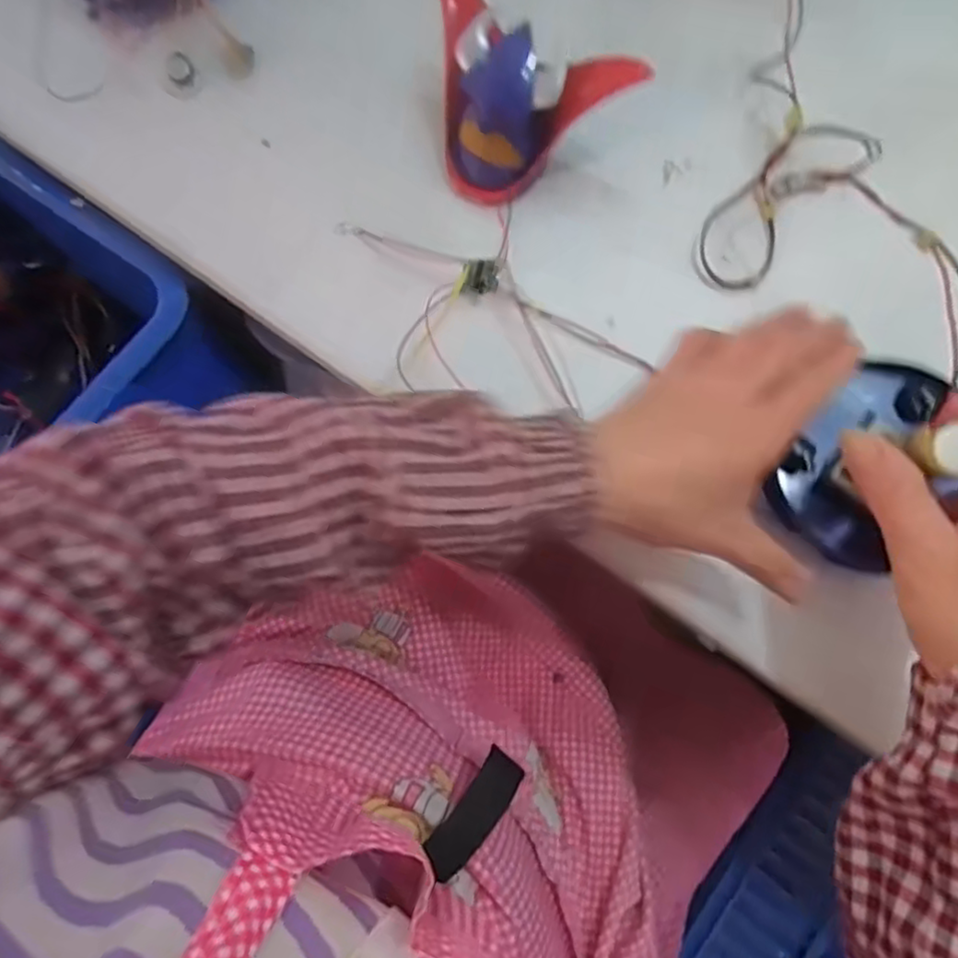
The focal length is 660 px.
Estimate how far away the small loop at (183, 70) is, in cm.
41.4
